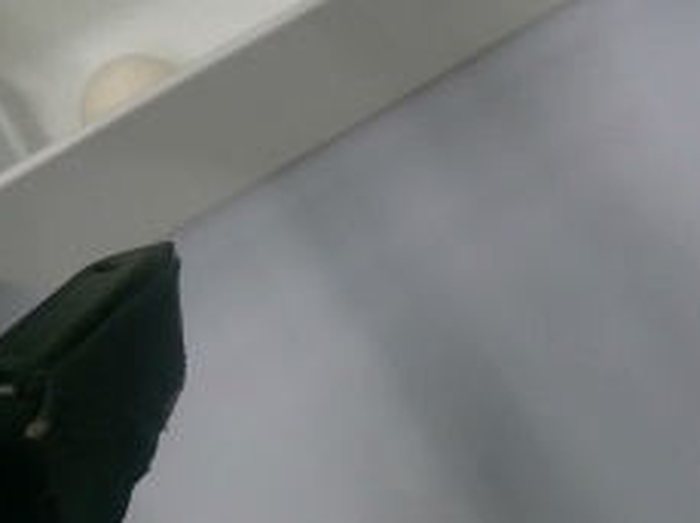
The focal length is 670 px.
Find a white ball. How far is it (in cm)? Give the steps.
Position in the image: (126, 74)
Edges: (80, 105), (159, 58)
Size in pixels = sqrt((159 - 80)^2 + (105 - 58)^2) = 92 px
Actual size: about 3.0 cm
Depth = focal length * actual size / size in pixels = 670 * 3.0 / 92 = 21.8 cm
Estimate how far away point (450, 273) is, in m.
0.241
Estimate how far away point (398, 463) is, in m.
0.224
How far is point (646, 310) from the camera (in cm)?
23.9
